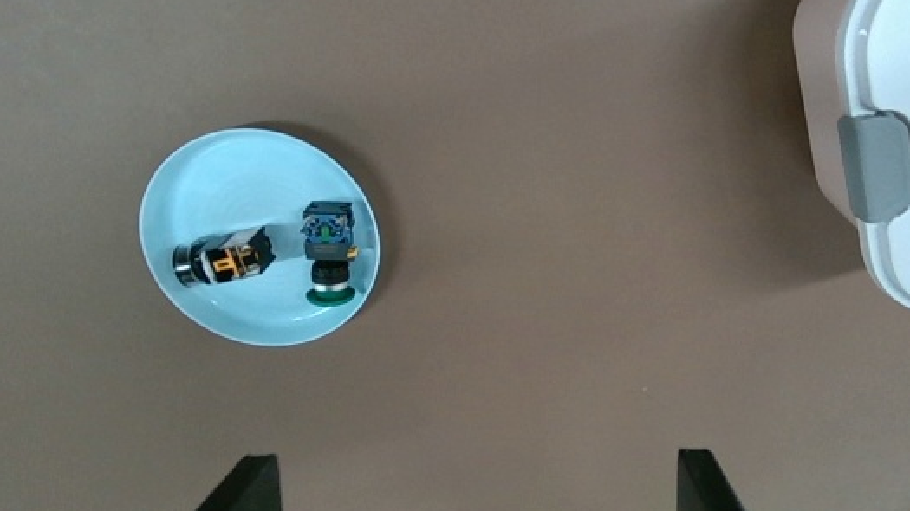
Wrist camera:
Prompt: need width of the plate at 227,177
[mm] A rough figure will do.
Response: 185 millimetres

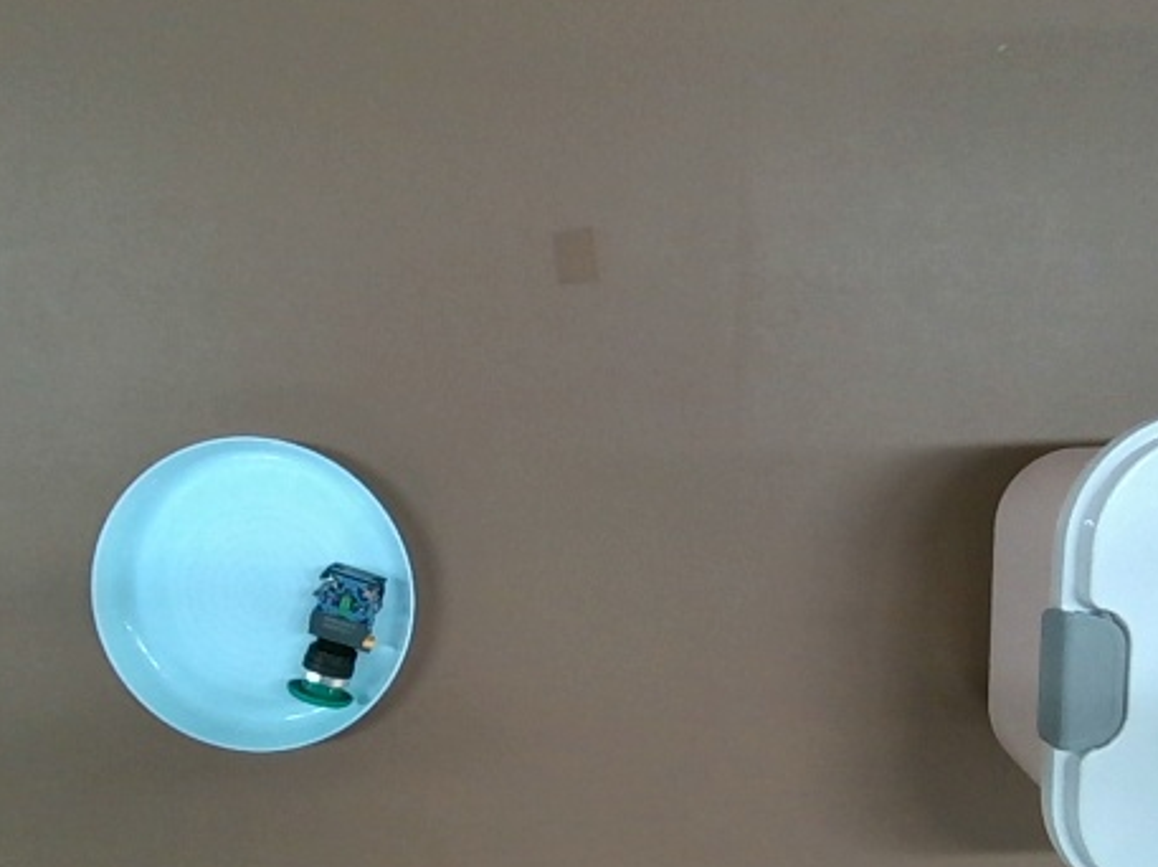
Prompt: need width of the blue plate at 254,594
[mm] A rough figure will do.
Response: 188 millimetres

